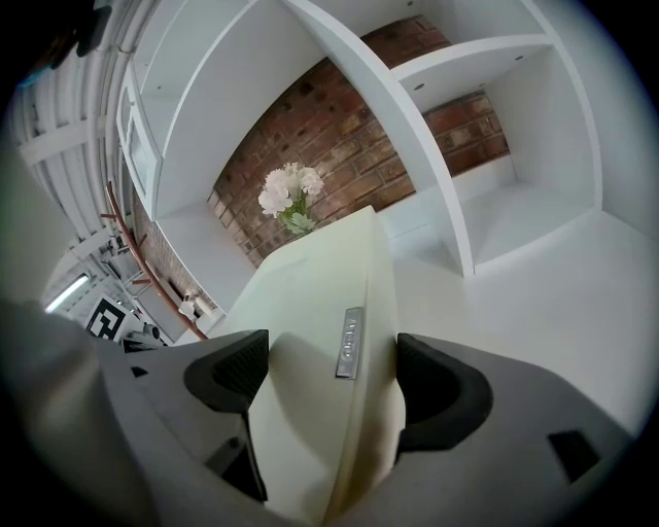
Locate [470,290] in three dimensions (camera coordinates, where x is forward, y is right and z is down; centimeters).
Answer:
(15.7, 17.6, 4.0)

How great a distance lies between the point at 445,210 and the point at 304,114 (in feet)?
1.583

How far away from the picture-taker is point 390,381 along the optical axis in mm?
63

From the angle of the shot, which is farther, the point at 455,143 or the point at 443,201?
the point at 455,143

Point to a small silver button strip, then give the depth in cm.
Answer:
(352, 343), 6.4 cm

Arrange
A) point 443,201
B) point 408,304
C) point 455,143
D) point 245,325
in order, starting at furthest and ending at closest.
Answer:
point 455,143
point 408,304
point 443,201
point 245,325

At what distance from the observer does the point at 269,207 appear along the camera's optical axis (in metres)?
0.294

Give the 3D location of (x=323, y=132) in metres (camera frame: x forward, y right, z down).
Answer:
(0.385, -0.020, -0.375)

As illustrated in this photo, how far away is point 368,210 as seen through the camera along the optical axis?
0.137 meters

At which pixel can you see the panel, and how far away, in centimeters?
[308, 300], 10.1 centimeters

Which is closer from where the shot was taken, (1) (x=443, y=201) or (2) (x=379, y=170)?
(1) (x=443, y=201)

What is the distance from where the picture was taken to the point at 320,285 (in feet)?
0.338

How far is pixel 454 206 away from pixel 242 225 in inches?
30.56

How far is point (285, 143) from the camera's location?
43.0 cm

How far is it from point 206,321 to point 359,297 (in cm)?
166.3

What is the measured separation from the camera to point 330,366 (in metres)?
0.062

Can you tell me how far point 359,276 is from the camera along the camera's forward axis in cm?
9.3

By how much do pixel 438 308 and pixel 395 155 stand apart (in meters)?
0.404

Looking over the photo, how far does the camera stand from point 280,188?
27.3 centimetres
